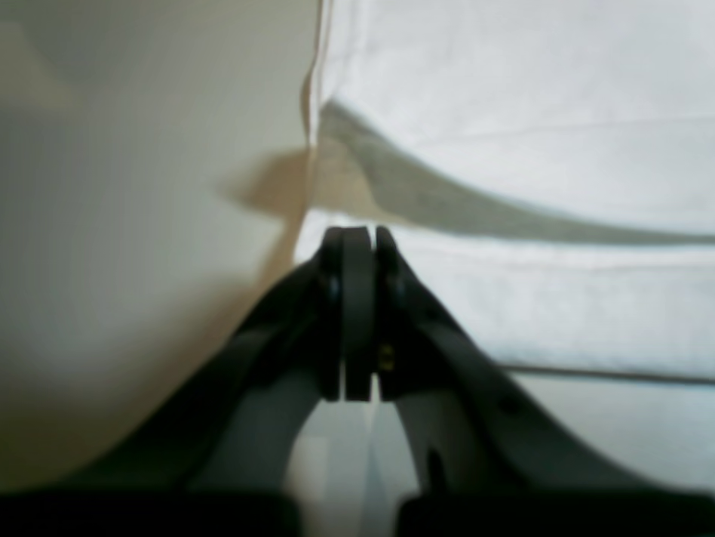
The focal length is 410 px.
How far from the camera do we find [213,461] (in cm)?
5.4

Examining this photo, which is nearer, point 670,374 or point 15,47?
point 670,374

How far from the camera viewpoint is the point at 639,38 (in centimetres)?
16.4

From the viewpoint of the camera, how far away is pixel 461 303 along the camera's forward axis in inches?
5.97

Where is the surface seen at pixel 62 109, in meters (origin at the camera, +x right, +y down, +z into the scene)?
(-0.156, -0.084, 0.216)

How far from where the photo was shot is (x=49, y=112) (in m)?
0.217

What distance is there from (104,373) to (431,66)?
0.647ft

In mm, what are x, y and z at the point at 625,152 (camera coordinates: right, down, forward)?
(100, -43, 153)

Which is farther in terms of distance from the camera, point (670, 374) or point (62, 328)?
point (62, 328)

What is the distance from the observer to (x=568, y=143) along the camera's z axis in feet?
0.522

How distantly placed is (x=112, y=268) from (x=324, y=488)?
0.136 m

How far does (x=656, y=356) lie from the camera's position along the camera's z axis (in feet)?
0.430

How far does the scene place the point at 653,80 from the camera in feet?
0.520

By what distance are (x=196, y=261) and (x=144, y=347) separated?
0.043m

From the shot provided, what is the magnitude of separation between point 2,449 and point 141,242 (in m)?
0.106

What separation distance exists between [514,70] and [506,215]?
0.067 meters

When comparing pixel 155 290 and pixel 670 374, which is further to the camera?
pixel 155 290

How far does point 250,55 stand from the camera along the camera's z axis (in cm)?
20.3

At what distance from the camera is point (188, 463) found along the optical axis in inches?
2.02

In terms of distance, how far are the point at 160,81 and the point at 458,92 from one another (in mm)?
150

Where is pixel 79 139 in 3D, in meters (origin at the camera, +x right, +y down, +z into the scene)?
(-0.143, -0.066, 0.210)
